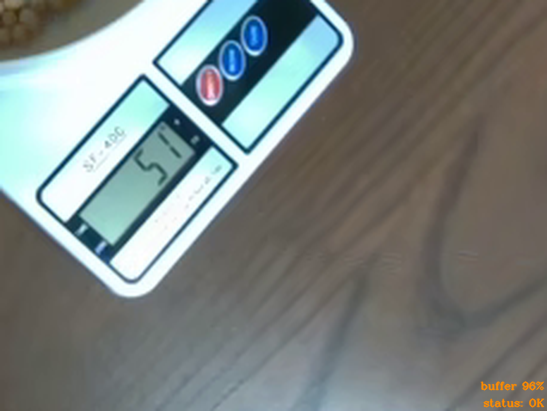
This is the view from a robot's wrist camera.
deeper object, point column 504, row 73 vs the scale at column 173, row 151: Point column 504, row 73.
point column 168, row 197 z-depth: 316 millimetres.
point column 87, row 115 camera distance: 304 millimetres.
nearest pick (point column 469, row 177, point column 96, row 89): Point column 96, row 89.
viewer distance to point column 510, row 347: 375 millimetres.
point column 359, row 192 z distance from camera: 360 millimetres.
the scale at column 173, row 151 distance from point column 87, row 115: 38 millimetres.
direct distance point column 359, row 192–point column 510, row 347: 97 millimetres.
